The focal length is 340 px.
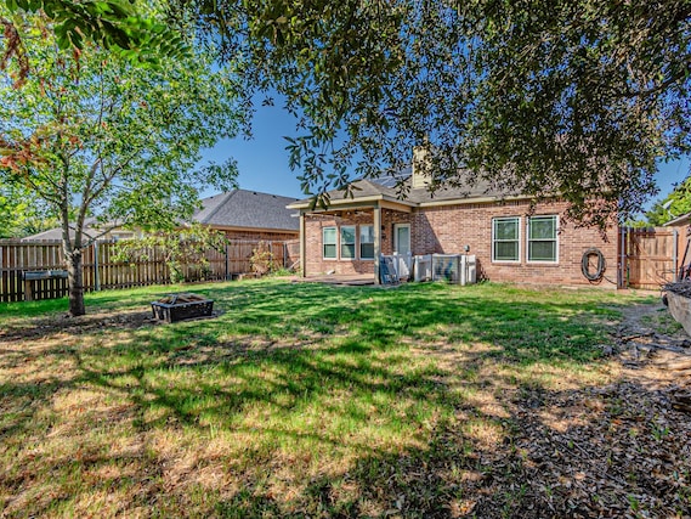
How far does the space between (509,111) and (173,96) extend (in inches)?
230

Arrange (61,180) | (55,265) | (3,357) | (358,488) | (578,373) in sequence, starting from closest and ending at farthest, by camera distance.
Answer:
(358,488)
(578,373)
(3,357)
(61,180)
(55,265)

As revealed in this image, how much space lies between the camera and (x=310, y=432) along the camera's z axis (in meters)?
2.61

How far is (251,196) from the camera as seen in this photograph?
71.5ft

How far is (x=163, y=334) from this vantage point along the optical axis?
5.64 meters

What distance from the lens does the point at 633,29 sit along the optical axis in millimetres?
3022

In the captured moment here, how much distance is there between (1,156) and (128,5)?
9.25ft

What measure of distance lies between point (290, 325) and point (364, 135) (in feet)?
11.9

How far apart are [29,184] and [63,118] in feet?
4.21

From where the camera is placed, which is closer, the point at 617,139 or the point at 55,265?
the point at 617,139

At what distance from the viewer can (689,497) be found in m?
1.84

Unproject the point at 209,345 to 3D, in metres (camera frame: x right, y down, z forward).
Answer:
(-1.94, 1.23, 4.98)

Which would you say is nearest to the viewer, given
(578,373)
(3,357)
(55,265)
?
(578,373)

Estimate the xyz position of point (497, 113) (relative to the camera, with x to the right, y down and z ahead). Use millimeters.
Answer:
(1566, -1498, 3497)

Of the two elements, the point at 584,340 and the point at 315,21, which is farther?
the point at 584,340

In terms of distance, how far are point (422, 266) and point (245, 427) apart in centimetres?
1075

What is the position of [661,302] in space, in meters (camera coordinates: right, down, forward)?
(7.28, 0.98, 7.72)

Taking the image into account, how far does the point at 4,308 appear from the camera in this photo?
28.0 feet

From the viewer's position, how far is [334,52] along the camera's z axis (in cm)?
233

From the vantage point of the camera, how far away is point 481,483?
204cm

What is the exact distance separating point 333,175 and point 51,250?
464 inches

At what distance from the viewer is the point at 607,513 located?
176 cm

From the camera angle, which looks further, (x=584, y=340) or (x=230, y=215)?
(x=230, y=215)
